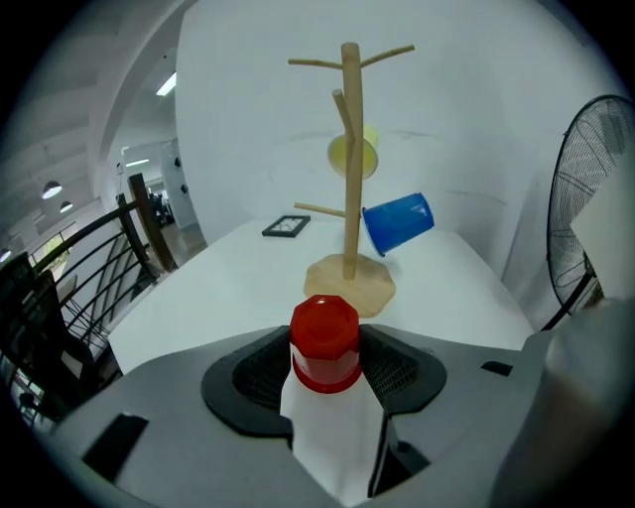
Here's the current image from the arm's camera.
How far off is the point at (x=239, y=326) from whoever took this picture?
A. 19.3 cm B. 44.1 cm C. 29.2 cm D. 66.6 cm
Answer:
A
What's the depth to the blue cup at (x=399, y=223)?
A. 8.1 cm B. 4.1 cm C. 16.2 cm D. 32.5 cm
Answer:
C
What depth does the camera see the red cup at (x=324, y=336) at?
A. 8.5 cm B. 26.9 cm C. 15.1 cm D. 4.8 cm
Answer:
A
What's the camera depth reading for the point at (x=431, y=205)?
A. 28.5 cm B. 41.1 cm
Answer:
B
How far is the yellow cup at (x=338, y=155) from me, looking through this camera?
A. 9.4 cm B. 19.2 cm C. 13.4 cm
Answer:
B
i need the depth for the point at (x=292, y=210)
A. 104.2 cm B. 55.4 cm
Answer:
B
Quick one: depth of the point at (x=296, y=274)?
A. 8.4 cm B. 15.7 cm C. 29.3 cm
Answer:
C
